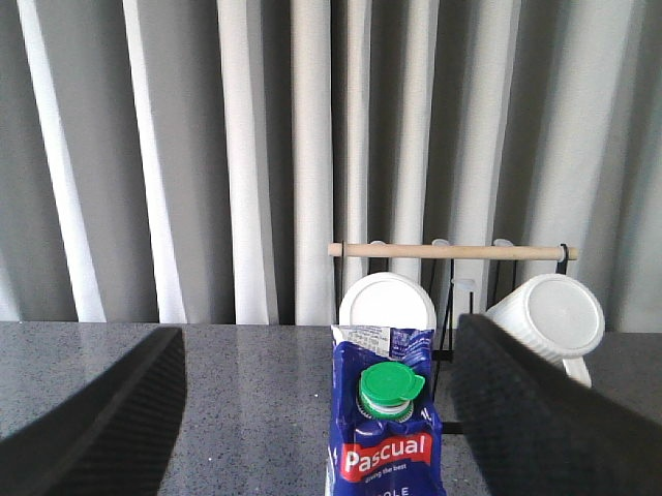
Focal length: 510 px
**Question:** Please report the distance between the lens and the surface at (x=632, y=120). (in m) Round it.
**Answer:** 0.62m.

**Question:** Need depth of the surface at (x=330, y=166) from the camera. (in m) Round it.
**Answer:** 0.60m.

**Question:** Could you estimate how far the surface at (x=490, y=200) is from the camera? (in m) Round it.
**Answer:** 0.61m.

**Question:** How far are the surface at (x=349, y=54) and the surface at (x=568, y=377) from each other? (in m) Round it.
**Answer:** 0.52m.

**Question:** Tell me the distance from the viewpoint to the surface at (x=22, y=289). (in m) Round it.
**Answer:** 0.72m.

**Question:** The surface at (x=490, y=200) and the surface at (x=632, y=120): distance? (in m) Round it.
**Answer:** 0.20m.

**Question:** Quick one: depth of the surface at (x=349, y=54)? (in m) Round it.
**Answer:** 0.55m.

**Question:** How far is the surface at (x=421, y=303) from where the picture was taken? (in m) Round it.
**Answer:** 0.46m.

